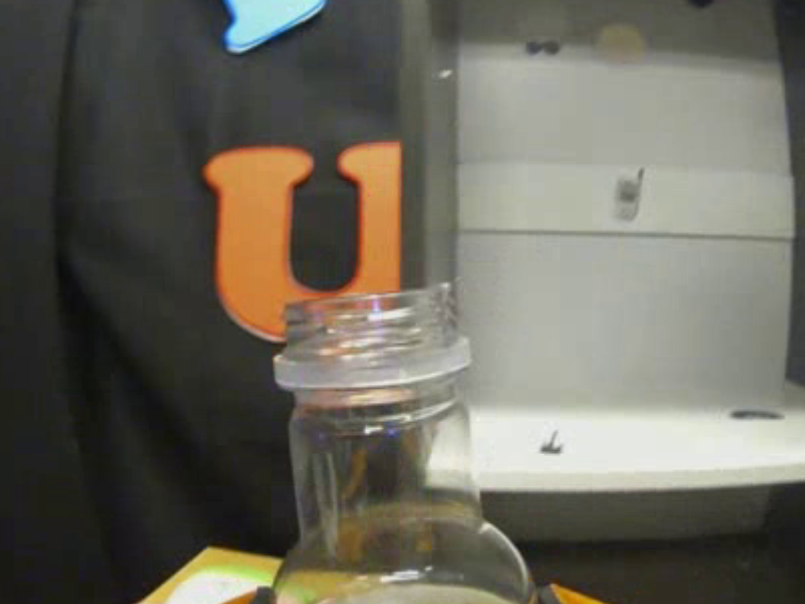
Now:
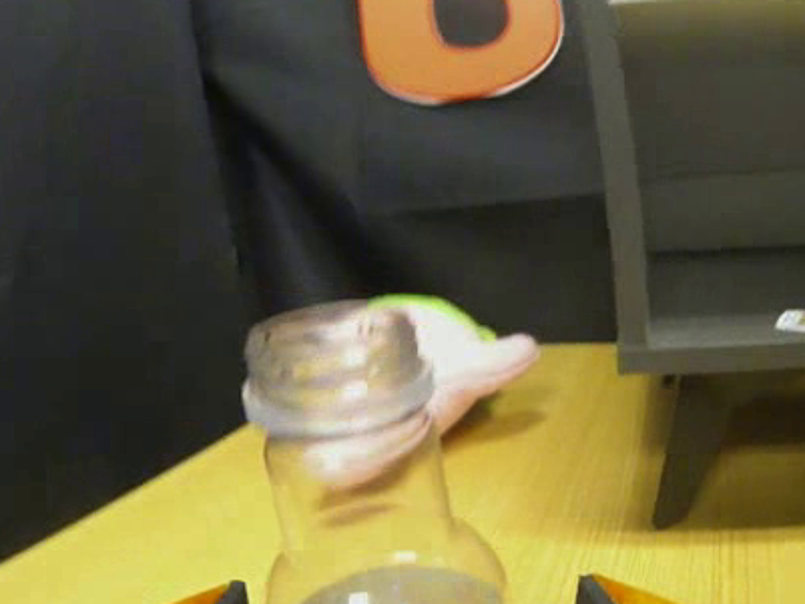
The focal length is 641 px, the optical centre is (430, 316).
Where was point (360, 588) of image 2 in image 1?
moved
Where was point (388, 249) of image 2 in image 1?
[227, 479]
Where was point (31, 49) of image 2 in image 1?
out of view
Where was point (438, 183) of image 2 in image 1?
[269, 419]
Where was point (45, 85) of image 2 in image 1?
out of view
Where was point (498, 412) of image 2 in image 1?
out of view
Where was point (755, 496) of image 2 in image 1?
out of view
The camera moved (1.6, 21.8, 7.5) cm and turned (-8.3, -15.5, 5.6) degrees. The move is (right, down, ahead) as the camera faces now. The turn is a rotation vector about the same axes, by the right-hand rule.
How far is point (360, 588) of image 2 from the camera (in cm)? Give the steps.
Same point in image 1: it moved, so can't triangulate
Depth ≈ 11.7 cm
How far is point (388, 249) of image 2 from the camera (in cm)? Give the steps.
Same point in image 1: (227, 479)
Lens distortion: too large to triangulate
Depth ≈ 79.5 cm
